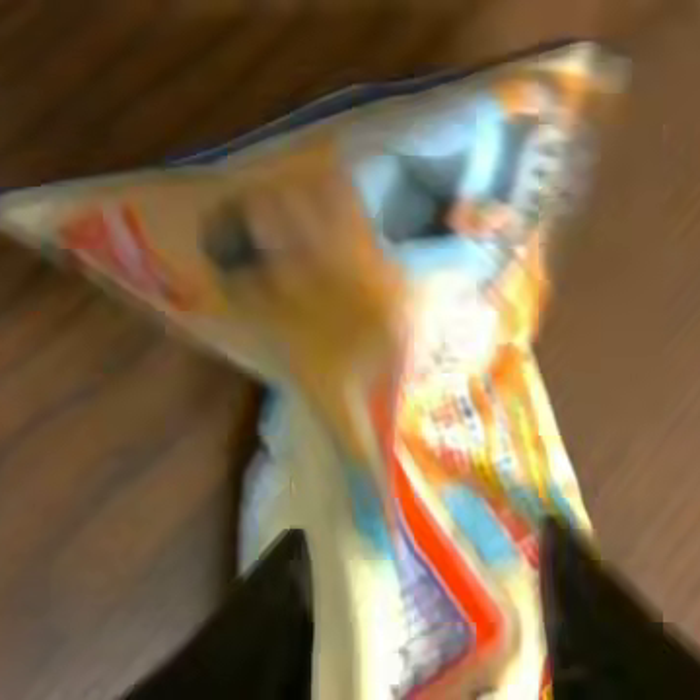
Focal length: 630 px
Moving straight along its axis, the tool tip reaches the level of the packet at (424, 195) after 10.8 centimetres.
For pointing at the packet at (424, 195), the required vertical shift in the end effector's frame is up.
